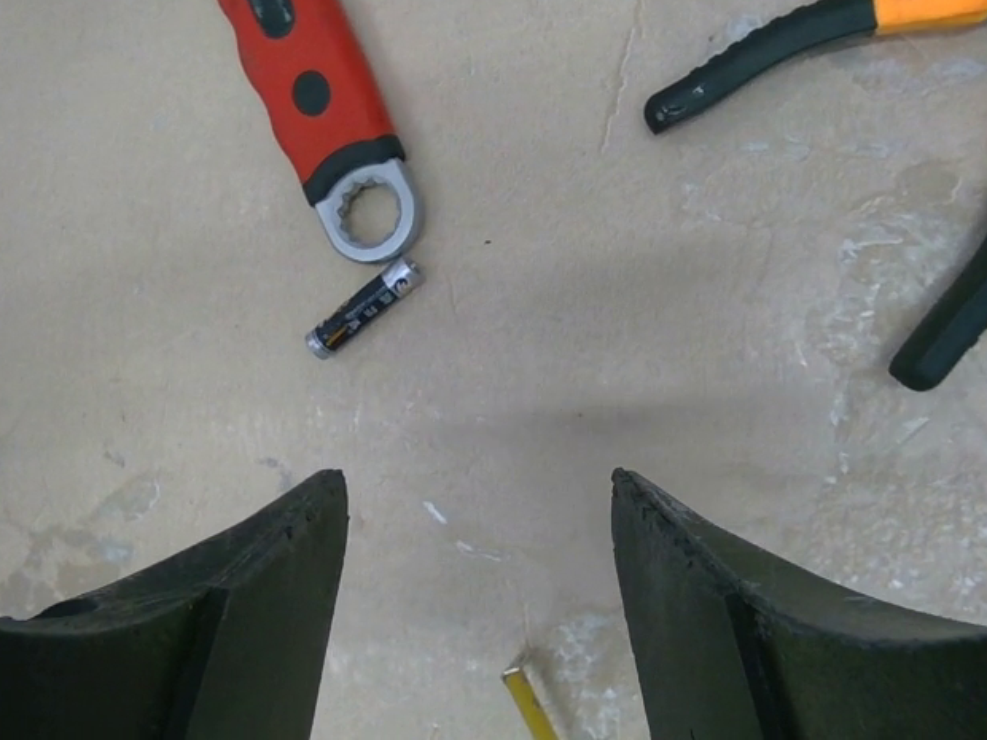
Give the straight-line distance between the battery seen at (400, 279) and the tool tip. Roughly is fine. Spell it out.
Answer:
eighty-four millimetres
